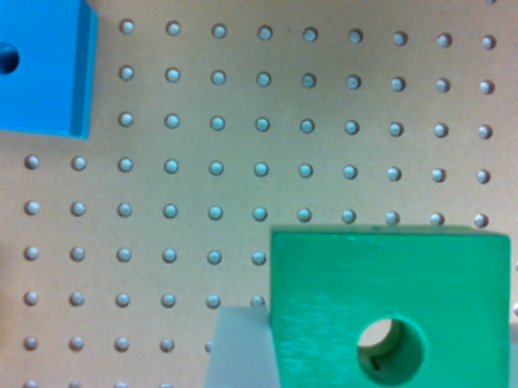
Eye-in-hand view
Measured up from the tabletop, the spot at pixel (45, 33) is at 1.2 in.
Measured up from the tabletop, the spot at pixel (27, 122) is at 1.2 in.
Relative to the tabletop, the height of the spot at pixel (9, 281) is 0.0 in.
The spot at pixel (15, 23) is 1.2 in above the tabletop.
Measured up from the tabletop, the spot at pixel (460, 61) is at 0.0 in.
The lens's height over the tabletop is 11.0 in.
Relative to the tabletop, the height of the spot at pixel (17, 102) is 1.2 in.
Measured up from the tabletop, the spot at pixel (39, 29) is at 1.2 in.
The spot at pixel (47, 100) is 1.2 in above the tabletop.
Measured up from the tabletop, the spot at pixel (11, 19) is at 1.2 in.
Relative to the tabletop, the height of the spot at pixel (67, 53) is 1.2 in.
